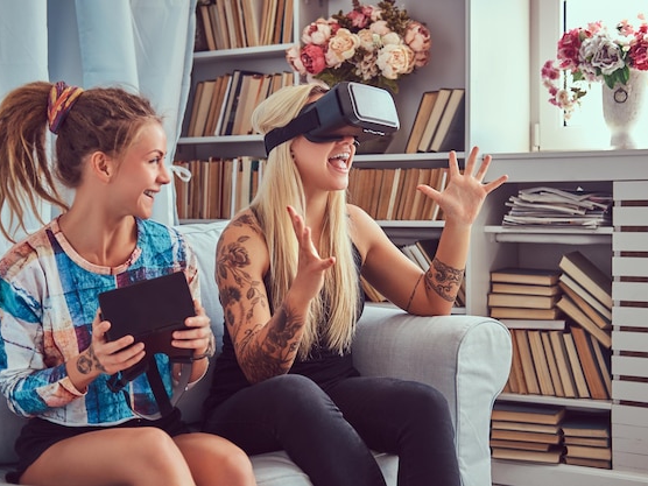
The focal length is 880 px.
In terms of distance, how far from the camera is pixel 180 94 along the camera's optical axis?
2.90 m

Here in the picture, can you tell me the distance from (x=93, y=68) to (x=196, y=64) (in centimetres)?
98

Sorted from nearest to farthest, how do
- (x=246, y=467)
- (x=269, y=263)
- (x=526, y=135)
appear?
(x=246, y=467) → (x=269, y=263) → (x=526, y=135)

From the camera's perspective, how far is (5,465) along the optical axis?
155cm

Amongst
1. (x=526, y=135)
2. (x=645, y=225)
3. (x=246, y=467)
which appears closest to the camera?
(x=246, y=467)

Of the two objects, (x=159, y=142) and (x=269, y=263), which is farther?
(x=269, y=263)

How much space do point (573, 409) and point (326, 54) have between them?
53.4 inches

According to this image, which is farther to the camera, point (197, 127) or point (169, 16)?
point (197, 127)

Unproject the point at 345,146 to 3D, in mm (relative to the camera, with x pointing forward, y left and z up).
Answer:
(1712, -42, 189)

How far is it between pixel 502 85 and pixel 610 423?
1.08 metres

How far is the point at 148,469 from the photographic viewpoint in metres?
1.27

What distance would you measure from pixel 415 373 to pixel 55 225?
75 cm

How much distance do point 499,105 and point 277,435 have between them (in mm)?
1601

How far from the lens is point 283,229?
1712 millimetres

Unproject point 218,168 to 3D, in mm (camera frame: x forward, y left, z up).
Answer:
(3157, 379, 268)

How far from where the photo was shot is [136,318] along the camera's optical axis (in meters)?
1.27

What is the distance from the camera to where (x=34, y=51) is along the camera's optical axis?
87.7 inches

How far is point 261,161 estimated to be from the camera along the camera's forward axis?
304 centimetres

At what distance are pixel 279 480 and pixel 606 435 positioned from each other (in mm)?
1389

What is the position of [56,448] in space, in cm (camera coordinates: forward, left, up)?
(134, 41, -31)

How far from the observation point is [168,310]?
1296 millimetres

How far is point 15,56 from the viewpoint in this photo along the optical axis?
87.4 inches

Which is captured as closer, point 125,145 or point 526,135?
point 125,145
